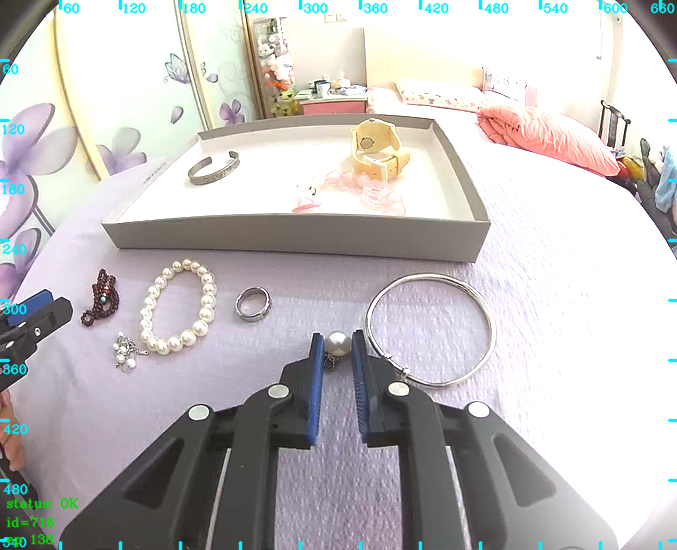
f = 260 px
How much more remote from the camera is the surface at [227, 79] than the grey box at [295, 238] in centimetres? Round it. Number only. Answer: 108
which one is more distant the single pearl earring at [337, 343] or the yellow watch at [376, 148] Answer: yellow watch
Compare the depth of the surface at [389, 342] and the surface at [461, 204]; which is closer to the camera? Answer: surface at [389, 342]
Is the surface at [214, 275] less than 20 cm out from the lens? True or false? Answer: true
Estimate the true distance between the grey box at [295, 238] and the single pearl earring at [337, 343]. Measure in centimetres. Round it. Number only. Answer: 7
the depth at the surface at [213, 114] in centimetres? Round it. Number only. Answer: 119
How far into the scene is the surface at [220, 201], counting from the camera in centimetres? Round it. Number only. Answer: 22
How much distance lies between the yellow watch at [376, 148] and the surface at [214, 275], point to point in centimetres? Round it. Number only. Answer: 21
